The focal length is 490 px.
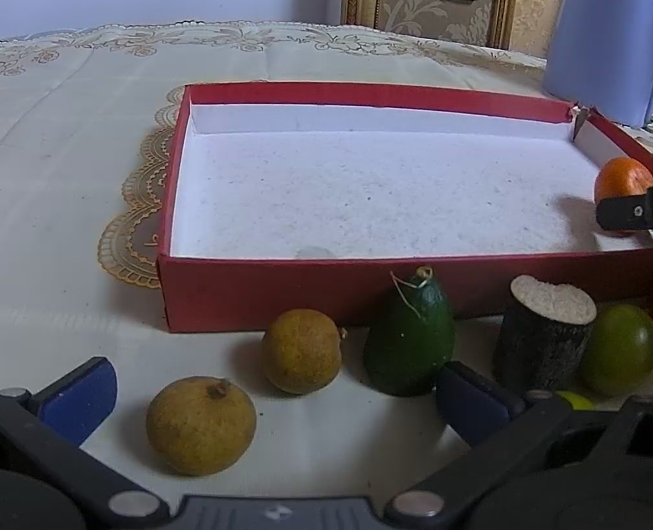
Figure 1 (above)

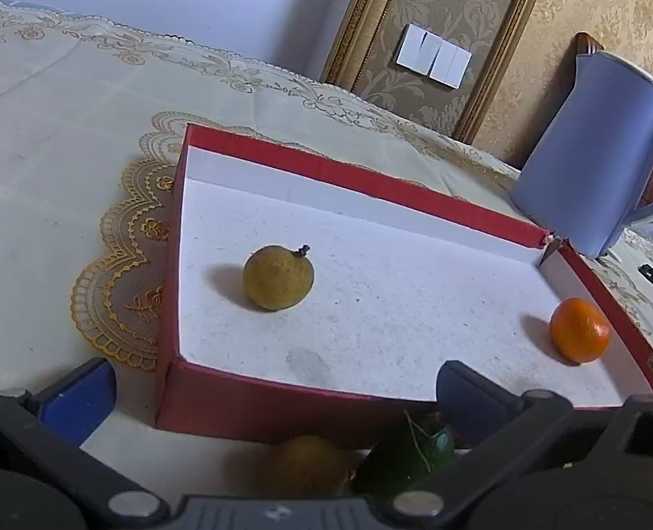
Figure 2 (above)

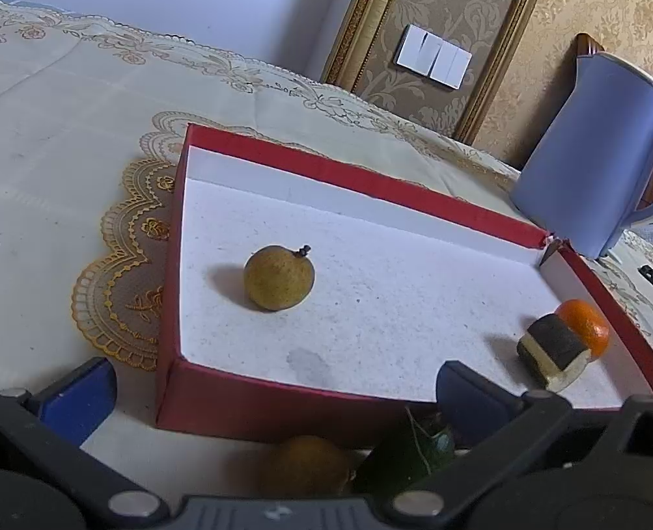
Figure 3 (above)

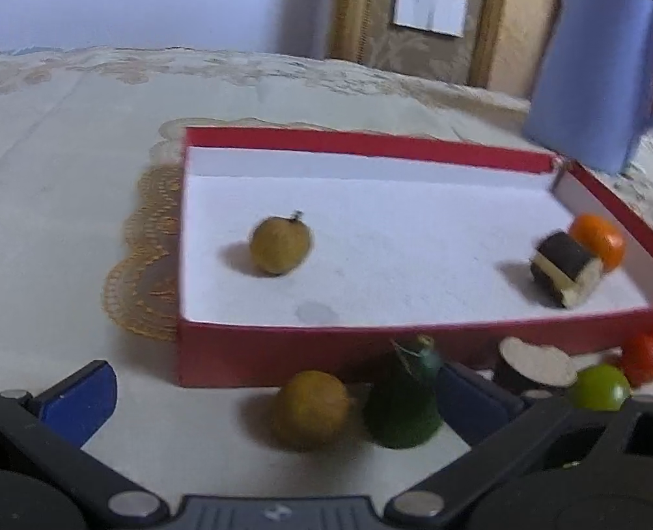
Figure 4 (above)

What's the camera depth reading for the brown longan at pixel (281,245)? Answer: 22.3 cm
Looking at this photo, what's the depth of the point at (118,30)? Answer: 79.5 cm
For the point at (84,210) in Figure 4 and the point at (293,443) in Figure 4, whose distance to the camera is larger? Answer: the point at (84,210) in Figure 4
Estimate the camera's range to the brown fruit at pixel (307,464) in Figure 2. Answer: 12.9 cm
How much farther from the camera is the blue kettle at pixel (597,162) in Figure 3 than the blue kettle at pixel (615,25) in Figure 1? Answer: 7.1 cm
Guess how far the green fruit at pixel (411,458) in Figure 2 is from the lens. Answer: 13.7 cm
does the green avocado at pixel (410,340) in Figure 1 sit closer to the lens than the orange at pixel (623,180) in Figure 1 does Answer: yes
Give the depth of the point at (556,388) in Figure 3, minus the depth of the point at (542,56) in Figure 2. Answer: -79.8 cm
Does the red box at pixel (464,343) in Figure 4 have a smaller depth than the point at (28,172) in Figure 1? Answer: yes
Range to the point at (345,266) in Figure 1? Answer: 15.4 cm
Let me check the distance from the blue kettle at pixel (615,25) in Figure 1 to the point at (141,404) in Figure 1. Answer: 54.7 cm
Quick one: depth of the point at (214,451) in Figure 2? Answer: 14.2 cm
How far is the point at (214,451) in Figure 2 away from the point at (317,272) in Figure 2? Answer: 12.6 cm
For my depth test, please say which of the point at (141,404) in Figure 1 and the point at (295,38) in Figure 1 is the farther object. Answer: the point at (295,38) in Figure 1
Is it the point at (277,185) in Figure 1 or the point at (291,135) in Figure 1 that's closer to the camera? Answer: the point at (277,185) in Figure 1
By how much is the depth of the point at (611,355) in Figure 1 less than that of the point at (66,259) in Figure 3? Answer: 3.3 cm
